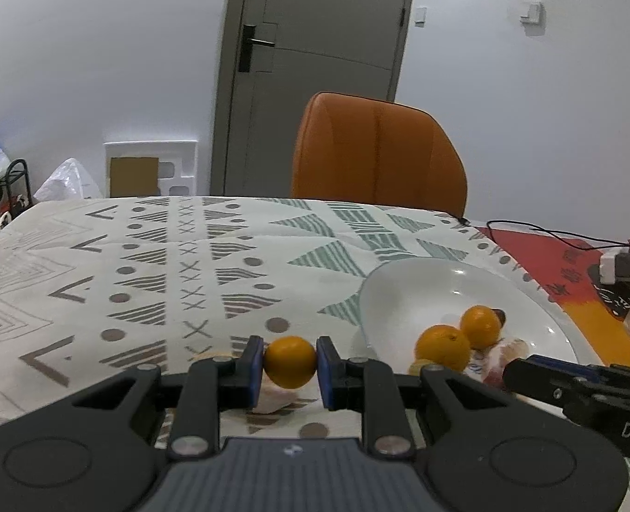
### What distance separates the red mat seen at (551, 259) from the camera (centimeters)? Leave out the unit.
52.7

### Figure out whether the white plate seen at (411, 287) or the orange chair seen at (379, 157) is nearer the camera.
white plate

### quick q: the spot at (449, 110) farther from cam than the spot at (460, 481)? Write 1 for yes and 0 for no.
1

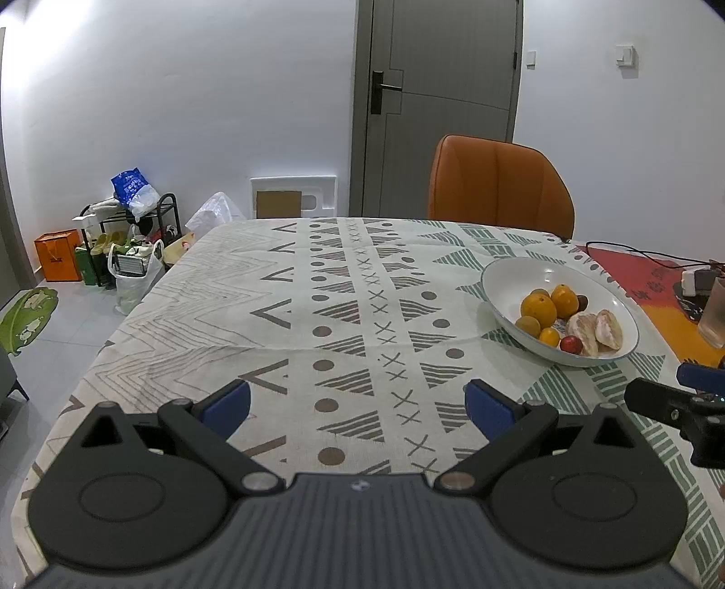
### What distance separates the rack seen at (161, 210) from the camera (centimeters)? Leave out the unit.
157.5

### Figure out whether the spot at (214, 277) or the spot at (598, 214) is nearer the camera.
spot at (214, 277)

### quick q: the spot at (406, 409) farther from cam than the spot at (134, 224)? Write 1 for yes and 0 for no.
0

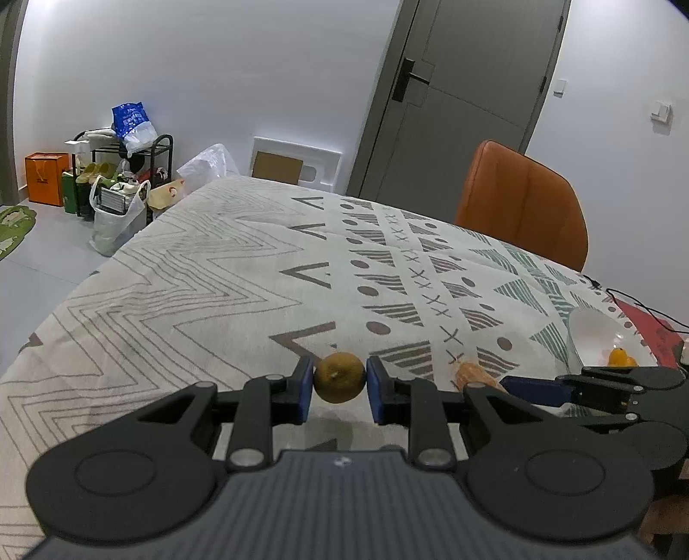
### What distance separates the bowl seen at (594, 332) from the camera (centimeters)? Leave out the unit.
28.3

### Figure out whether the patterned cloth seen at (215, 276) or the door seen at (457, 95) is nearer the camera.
patterned cloth

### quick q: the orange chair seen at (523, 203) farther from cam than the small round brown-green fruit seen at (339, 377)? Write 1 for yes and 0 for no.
1

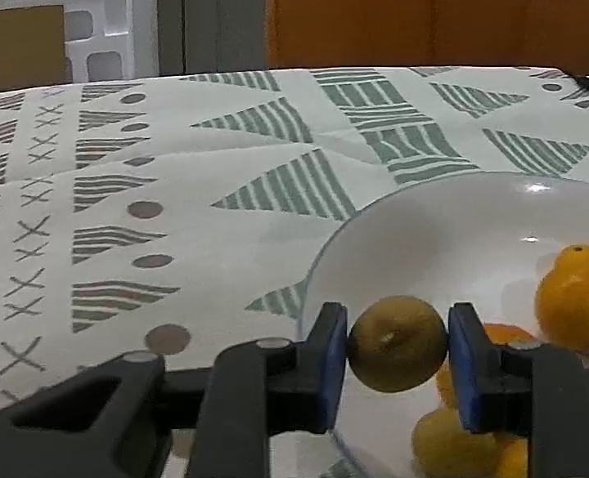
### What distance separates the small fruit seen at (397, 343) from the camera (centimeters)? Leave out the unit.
12.9

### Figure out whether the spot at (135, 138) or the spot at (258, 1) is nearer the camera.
spot at (135, 138)

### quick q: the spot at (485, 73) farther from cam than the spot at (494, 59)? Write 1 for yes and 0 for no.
0

